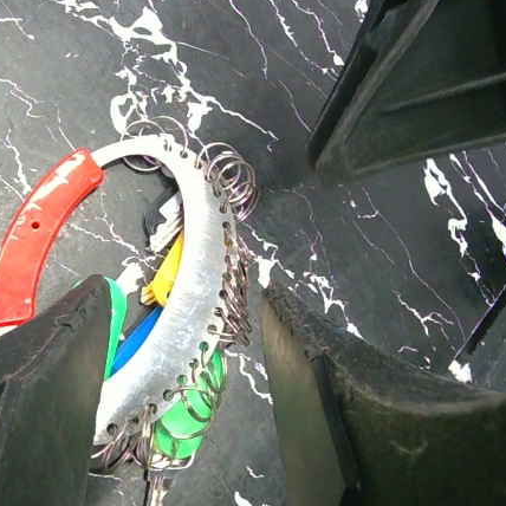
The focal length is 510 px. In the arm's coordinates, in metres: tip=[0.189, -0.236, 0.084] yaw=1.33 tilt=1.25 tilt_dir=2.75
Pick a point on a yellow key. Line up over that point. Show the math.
Yellow key: pixel (157, 290)
Spot straight below the gripper: (112, 322)
Offset right in the image ≈ 0.016 m
Offset up in the image ≈ 0.013 m
Image right, in the arm's axes = (cos(yaw), sin(yaw)) = (cos(1.33), sin(1.33)) = (0.238, 0.971)
Image up, in the arm's axes = (-sin(yaw), cos(yaw)) = (-0.971, 0.238)
Move = offset right · image right + offset up · image up = 0.016 · (0.238, 0.971) + 0.013 · (-0.971, 0.238) = (-0.009, 0.019) m
New position = tip + move = (0.189, -0.236) + (-0.009, 0.019) = (0.180, -0.217) m
Distance to move = √((-0.009)² + 0.019²) = 0.021 m
Lined up before moving (within 0.02 m)? 0.021 ≥ 0.02, so no
